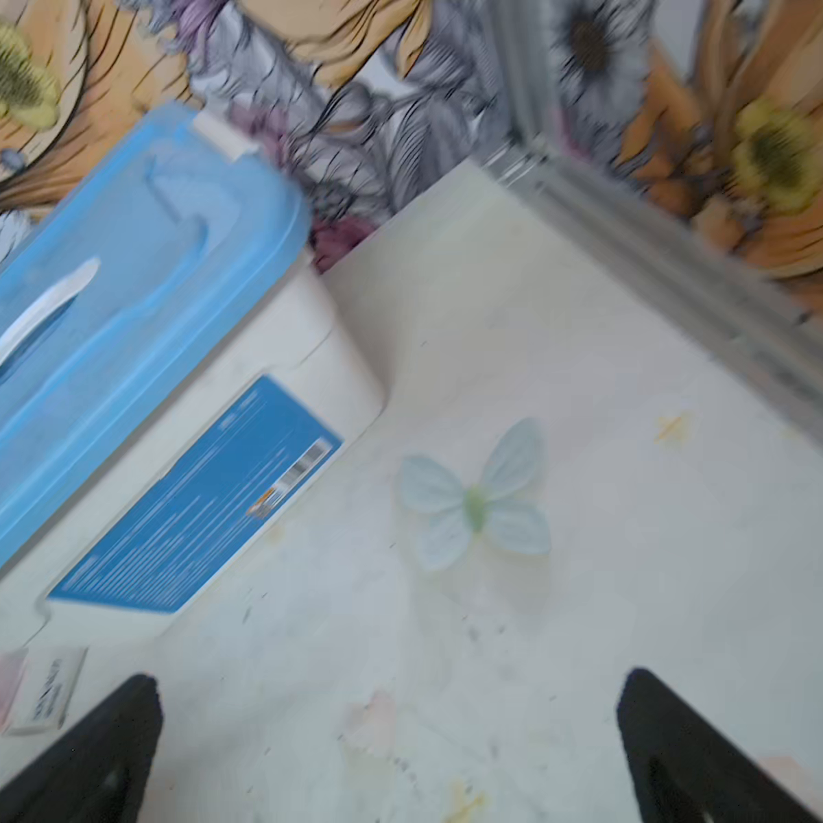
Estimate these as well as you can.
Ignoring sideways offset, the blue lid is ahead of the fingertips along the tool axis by 18.1 centimetres.
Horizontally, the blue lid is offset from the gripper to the left.
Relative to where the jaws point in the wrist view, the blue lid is 6.7 centimetres up.
